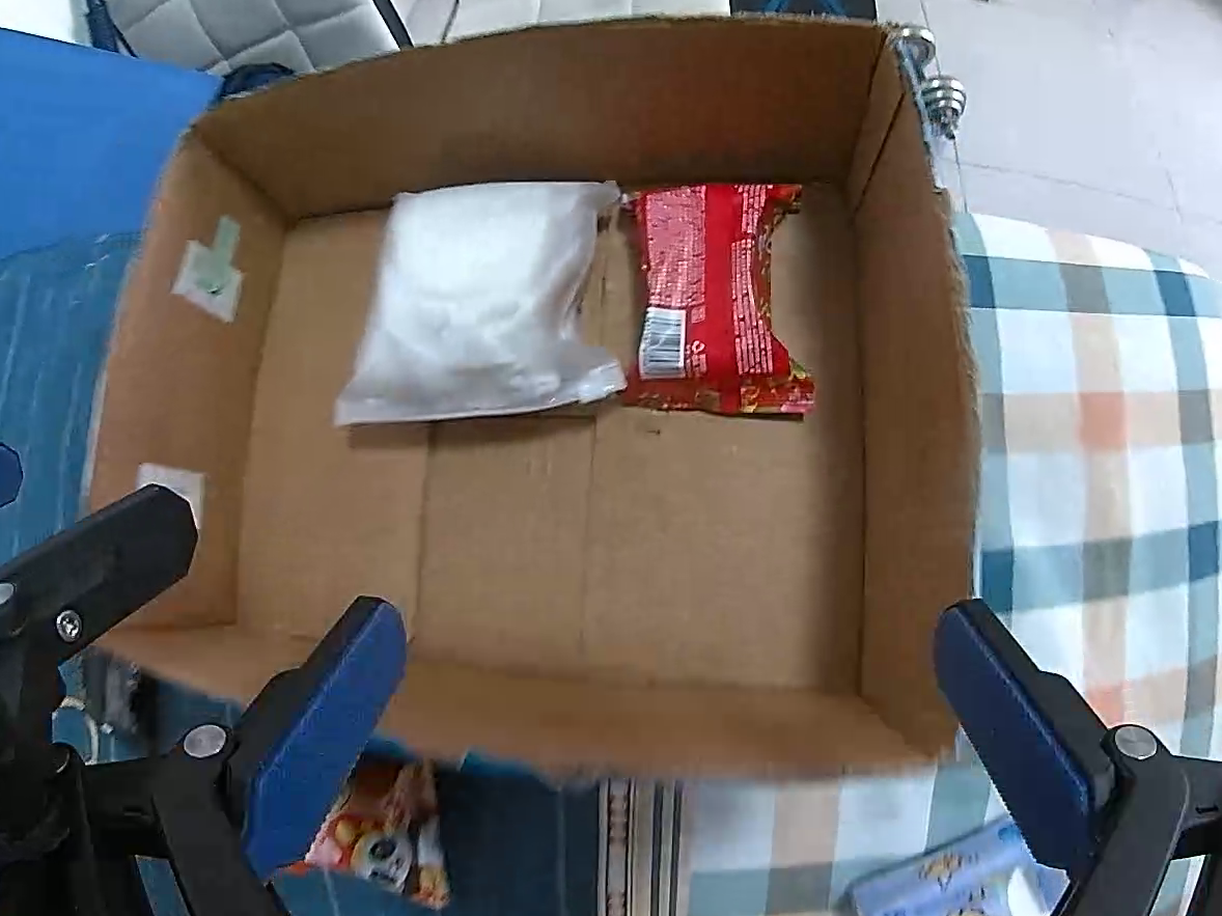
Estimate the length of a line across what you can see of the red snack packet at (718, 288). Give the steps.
Actual size ≈ 10.0 cm
Edges: (718, 185), (718, 414)
Size in pixels = 414 - 185 = 229 px
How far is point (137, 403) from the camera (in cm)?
21.2
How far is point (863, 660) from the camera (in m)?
0.240
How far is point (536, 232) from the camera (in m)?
0.250
